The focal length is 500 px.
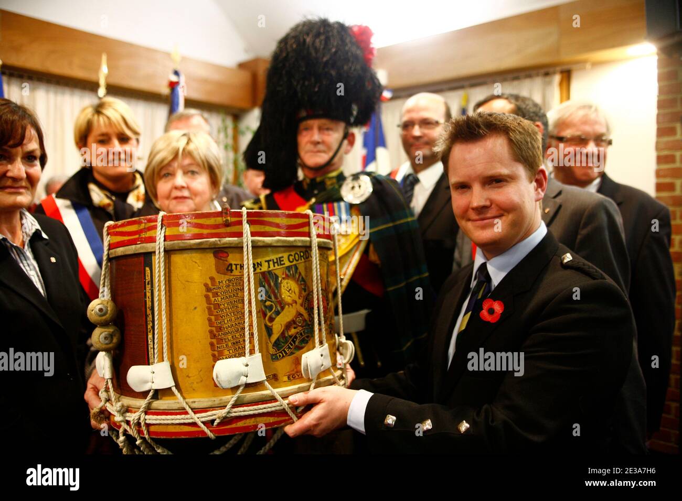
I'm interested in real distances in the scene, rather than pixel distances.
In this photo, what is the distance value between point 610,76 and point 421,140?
3100 mm

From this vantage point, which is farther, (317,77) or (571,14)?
(571,14)

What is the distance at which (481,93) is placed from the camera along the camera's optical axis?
5.73m

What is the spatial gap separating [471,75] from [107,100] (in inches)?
164

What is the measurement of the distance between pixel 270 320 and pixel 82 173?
1.71 meters

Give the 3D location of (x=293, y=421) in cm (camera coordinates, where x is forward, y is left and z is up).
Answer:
(131, 12, -45)

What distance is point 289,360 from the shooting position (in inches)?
51.9

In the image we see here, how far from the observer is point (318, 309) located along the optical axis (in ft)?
4.60

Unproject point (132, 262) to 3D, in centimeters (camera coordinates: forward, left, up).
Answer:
(130, 54, -3)

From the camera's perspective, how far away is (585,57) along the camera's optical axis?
4.90m

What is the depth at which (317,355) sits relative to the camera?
136 cm

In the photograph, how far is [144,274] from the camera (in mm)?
1268

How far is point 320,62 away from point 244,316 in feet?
5.72

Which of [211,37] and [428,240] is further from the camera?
[211,37]

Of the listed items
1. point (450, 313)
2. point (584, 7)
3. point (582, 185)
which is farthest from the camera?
point (584, 7)

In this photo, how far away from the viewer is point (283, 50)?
2676 millimetres

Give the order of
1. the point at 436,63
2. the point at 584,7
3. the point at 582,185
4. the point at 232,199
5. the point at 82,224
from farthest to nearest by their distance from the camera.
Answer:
the point at 436,63
the point at 584,7
the point at 232,199
the point at 582,185
the point at 82,224

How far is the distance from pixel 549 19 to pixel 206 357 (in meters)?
5.12

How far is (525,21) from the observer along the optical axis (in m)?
5.11

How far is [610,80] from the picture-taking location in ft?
16.3

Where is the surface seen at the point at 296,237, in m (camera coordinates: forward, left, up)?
(1.35, 0.12, 0.04)

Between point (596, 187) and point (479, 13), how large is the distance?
3.32m
